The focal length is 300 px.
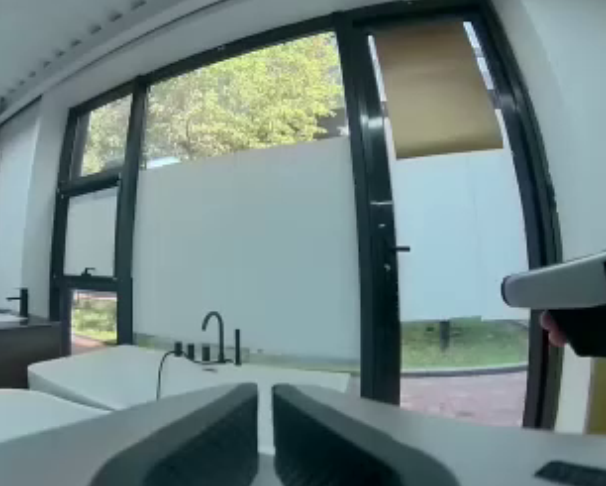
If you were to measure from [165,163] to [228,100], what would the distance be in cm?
75.1

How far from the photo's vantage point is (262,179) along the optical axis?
79.81 inches

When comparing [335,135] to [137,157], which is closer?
[335,135]

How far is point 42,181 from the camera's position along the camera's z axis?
249.0 cm

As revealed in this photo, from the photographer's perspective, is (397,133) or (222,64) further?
(222,64)

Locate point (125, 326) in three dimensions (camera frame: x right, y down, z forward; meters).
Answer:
(-1.460, 0.710, 2.191)

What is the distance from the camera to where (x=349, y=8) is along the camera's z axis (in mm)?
1927

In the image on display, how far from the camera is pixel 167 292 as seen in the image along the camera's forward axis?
2.16m

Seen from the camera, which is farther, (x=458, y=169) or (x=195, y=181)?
(x=195, y=181)

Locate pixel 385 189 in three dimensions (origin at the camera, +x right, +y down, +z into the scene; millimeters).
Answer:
(502, -322, 1787)

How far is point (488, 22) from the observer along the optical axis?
1.71 metres

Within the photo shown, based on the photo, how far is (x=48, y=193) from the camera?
256.2 cm

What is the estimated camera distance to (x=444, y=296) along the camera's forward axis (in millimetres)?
1671

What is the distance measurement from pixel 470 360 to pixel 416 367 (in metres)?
0.32

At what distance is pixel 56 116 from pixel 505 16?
439.8 centimetres

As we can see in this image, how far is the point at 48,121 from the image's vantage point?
8.289ft

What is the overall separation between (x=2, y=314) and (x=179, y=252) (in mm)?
1549

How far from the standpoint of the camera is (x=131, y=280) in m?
2.27

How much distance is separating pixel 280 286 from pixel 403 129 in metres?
1.28

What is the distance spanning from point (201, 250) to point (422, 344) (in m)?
1.61

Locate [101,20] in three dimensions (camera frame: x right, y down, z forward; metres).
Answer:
(-1.809, -2.063, 1.991)
